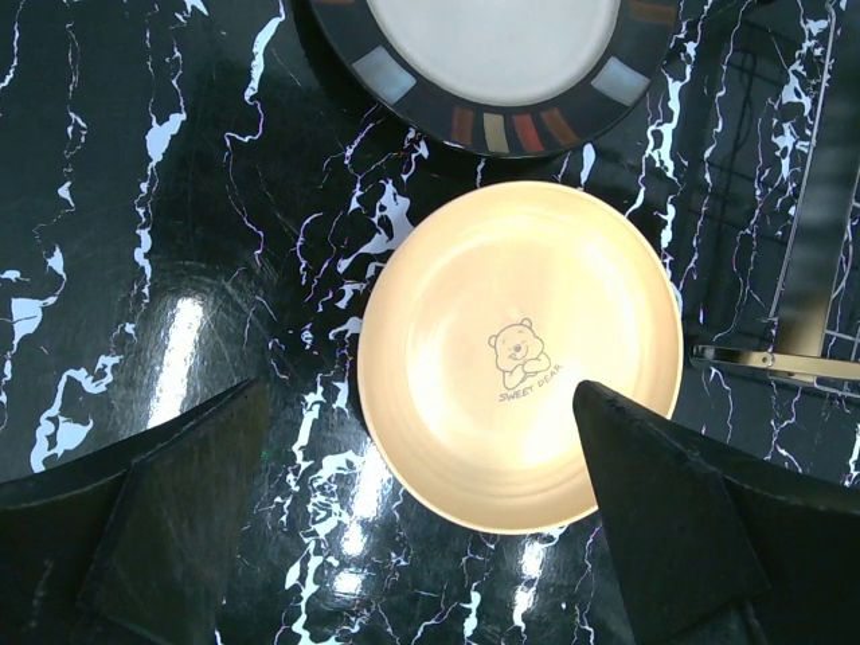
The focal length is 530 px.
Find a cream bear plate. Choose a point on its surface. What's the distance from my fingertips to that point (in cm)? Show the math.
Where the fingertips would meet: pixel (425, 395), depth ≈ 14.9 cm
Cream bear plate: pixel (527, 292), depth ≈ 31.4 cm
Ahead = object depth - fingertip depth = 31.4 - 14.9 = 16.5 cm
Right of the fingertips ≈ 5.9 cm
Down from the fingertips ≈ -4.0 cm
Straight-line distance = √(ahead² + right² + down²) = √(16.5² + 5.9² + (-4.0)²) = 18.0 cm
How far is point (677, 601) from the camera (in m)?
0.091
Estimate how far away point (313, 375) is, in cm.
29.0
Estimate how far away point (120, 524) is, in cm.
7.8
